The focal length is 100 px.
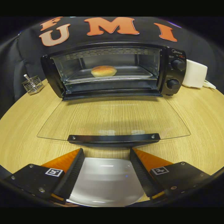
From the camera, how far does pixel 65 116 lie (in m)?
0.253

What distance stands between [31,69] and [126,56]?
889 mm

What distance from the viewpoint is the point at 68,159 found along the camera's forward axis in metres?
0.105

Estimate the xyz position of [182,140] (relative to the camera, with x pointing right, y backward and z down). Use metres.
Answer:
(0.145, -0.163, 0.065)

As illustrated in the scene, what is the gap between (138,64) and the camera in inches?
14.31

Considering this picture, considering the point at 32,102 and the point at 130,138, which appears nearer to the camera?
the point at 130,138

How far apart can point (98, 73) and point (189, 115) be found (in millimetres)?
271

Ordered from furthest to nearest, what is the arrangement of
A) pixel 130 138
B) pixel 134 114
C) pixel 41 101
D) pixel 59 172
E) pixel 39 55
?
pixel 39 55
pixel 41 101
pixel 134 114
pixel 130 138
pixel 59 172

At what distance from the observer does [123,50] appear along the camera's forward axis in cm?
21.2

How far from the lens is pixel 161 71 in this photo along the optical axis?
20.1 centimetres

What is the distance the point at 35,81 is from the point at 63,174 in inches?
22.89

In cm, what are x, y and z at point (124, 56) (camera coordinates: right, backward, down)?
(5.6, -35.5, -25.9)

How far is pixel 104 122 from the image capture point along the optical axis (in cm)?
22.4

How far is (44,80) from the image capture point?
2.014 feet

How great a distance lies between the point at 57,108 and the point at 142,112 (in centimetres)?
25.3

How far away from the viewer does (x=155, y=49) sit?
7.42 inches

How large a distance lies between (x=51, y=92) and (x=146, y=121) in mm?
418

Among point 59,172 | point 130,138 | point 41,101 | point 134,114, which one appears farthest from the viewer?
point 41,101

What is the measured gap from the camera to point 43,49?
53.3 centimetres

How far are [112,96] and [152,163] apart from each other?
21.3 centimetres

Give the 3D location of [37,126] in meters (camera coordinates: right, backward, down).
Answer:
(-0.213, -0.232, 0.048)

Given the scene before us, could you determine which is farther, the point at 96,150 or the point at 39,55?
the point at 39,55

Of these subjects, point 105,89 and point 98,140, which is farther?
point 105,89
